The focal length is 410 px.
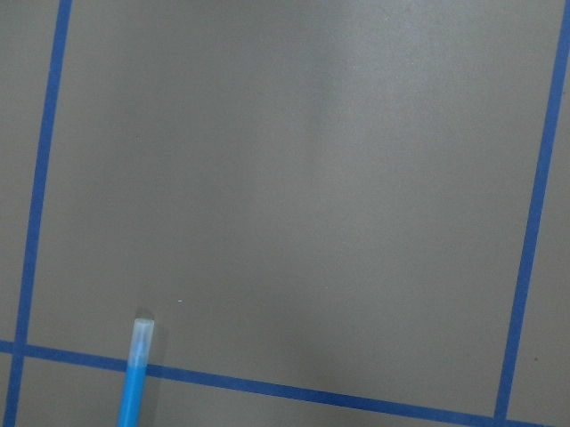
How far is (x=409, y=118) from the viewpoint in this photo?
1.072 ft

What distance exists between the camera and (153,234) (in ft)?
1.089

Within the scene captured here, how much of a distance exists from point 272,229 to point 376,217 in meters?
0.084

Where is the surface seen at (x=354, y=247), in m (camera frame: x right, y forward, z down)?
(0.056, 0.329, 0.029)

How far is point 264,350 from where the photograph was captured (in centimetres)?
33.1

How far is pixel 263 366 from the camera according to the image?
33.1cm

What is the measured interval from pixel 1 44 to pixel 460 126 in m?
0.377

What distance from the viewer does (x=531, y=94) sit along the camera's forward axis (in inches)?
12.77

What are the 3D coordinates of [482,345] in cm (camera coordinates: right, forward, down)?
(15.8, 32.8, 10.7)

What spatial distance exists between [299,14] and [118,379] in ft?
1.077

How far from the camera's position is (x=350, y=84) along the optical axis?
1.074 feet

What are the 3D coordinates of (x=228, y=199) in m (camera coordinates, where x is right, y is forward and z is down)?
(-0.045, 0.331, -0.010)

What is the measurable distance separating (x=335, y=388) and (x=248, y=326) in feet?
0.281

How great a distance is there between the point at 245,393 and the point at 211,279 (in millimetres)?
96

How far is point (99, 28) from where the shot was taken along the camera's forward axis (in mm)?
331

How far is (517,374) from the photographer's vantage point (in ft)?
1.075

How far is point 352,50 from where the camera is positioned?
327 mm
